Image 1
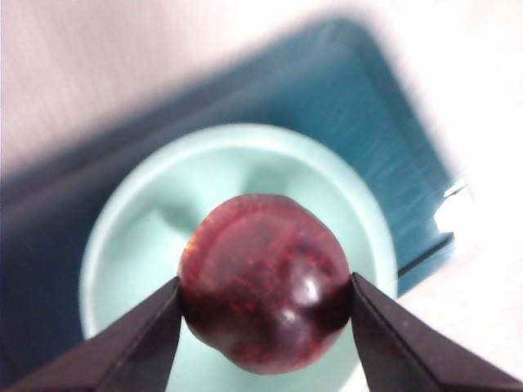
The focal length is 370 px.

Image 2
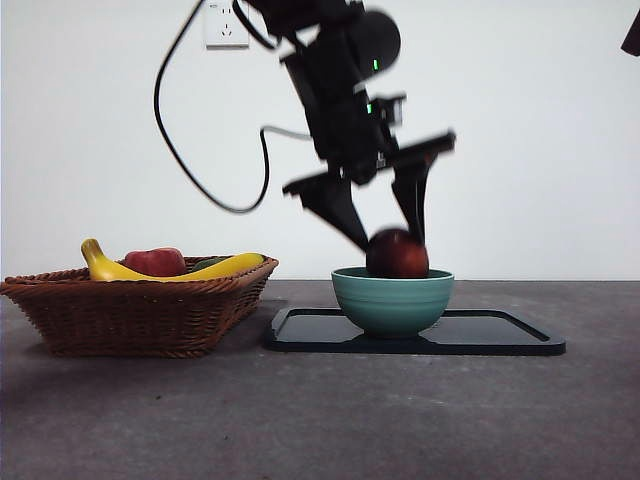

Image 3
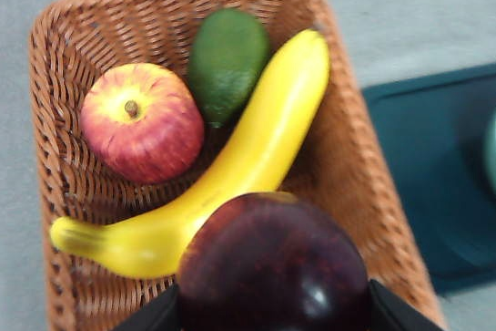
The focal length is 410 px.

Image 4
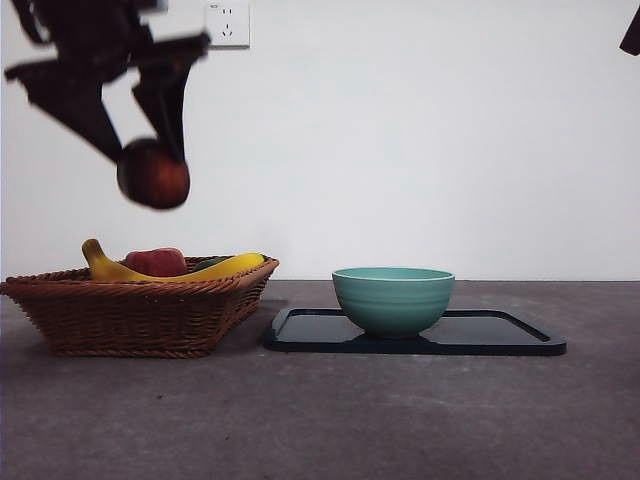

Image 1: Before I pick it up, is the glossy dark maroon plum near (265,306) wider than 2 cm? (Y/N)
Y
